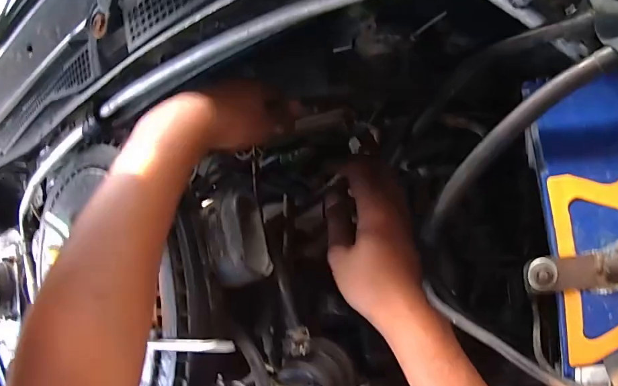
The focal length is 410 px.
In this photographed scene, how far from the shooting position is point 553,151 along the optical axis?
220mm

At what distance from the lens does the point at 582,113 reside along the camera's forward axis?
0.701ft

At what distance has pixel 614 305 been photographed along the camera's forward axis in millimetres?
187

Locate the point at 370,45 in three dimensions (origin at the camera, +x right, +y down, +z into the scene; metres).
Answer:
(0.054, -0.145, 0.384)

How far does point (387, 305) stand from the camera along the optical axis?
307 mm

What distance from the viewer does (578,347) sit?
0.194m

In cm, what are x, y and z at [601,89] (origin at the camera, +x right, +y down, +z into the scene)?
(17.8, -7.5, 20.9)

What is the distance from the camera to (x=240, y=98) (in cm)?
34.2

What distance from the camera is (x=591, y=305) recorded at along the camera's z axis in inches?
7.67

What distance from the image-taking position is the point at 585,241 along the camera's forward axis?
203 millimetres

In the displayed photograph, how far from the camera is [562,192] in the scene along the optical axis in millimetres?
213
